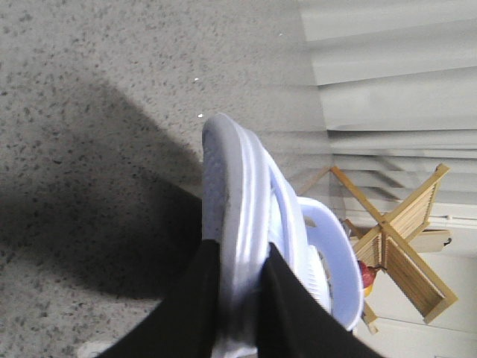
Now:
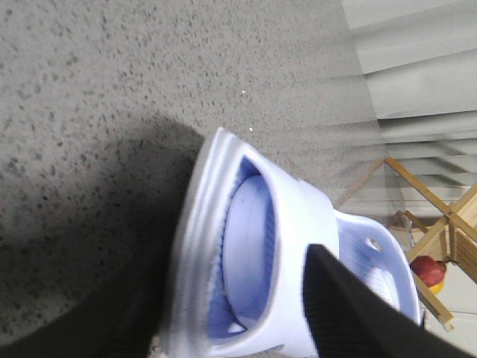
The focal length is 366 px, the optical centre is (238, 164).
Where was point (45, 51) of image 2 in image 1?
out of view
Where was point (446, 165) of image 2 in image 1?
[385, 180]
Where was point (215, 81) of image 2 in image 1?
[169, 64]
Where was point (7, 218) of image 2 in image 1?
out of view
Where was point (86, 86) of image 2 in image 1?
[37, 45]
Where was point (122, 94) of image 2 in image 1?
[73, 58]
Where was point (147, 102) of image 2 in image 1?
[97, 70]
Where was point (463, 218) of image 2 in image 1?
[396, 228]
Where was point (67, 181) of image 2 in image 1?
[9, 130]
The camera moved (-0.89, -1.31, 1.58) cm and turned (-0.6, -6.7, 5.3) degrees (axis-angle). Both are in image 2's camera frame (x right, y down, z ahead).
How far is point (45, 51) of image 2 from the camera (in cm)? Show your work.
In image 1: out of view, so can't triangulate
Depth by eye ≈ 12.8 cm
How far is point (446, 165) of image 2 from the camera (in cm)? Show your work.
In image 1: (385, 180)
Lens distortion: small
With the camera's turn undone = (385, 180) rotated by (0.6, 6.7, -5.3) degrees = (438, 160)
Disparity in x = 438 − 446 = -8 px, too small to triangulate
Depth by eye ≈ 106.2 cm
